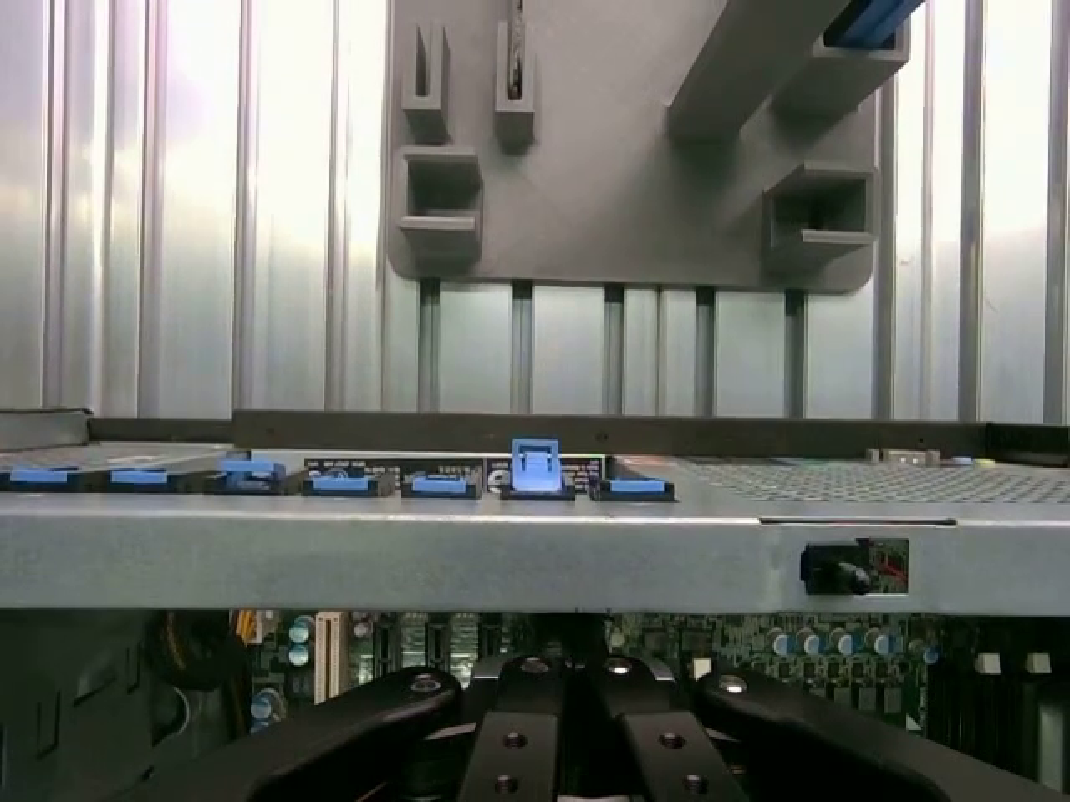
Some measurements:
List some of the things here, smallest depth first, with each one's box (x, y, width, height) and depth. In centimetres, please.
1. black connector: [801, 540, 73, 55]; 11.4 cm
2. blue plastic latch: [10, 468, 60, 17]; 13.1 cm
3. blue plastic latch: [311, 476, 58, 17]; 13.3 cm
4. blue plastic latch: [110, 470, 57, 16]; 13.3 cm
5. blue plastic latch: [411, 476, 57, 19]; 13.4 cm
6. blue plastic latch: [219, 459, 67, 21]; 13.5 cm
7. blue plastic latch: [609, 480, 56, 15]; 13.6 cm
8. blue plastic latch: [512, 439, 51, 54]; 14.9 cm
9. gray plastic panel: [774, 25, 136, 94]; 25.8 cm
10. green circuit board: [249, 612, 691, 120]; 26.7 cm
11. gray plastic panel: [385, 0, 491, 292]; 28.0 cm

